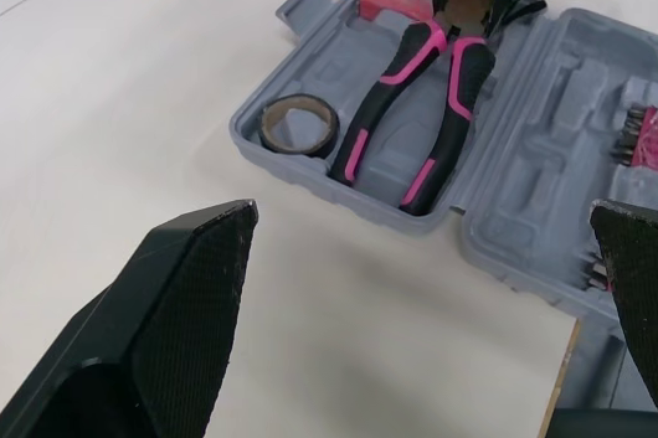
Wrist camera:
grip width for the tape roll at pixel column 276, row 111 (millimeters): 42
